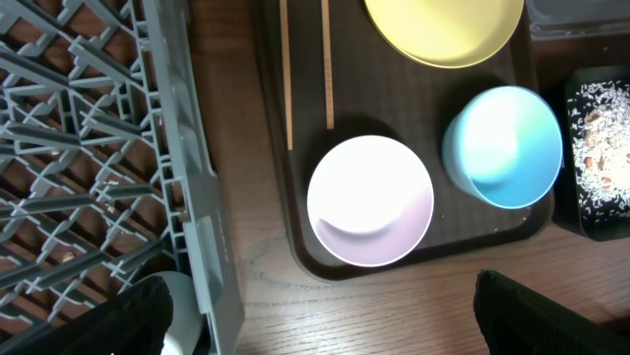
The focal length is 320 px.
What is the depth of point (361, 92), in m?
0.341
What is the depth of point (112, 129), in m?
0.251
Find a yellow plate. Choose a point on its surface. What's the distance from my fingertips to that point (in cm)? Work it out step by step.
Where the fingertips would meet: pixel (314, 291), depth: about 9.5 cm
Yellow plate: pixel (449, 34), depth: about 35.2 cm
Ahead = object depth - fingertip depth = 35.2 - 9.5 = 25.7 cm
Right of the fingertips: about 14.7 cm
Down from the fingertips: about -19.4 cm
Distance = sqrt(ahead^2 + right^2 + down^2) = sqrt(25.7^2 + 14.7^2 + (-19.4)^2) = 35.4 cm
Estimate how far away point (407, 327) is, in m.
0.350
